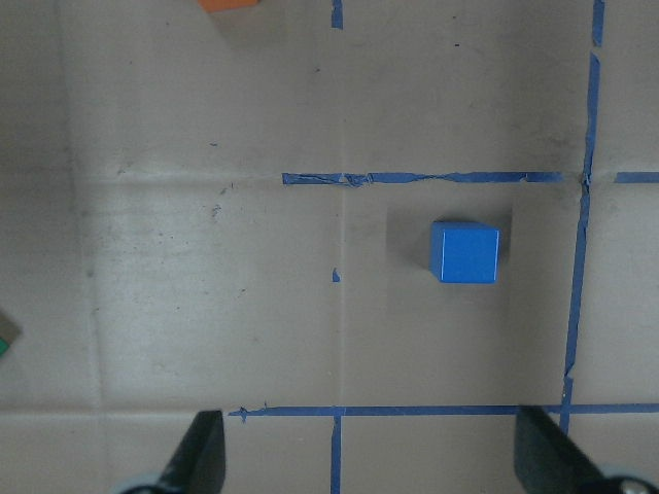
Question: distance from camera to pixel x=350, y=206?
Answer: It's 0.460 m away.

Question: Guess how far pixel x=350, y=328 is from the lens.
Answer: 0.481 m or so.

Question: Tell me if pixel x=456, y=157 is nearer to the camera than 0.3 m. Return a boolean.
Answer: False

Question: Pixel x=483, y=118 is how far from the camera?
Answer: Estimated at 0.447 m.

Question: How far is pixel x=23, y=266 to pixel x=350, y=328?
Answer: Around 0.329 m.

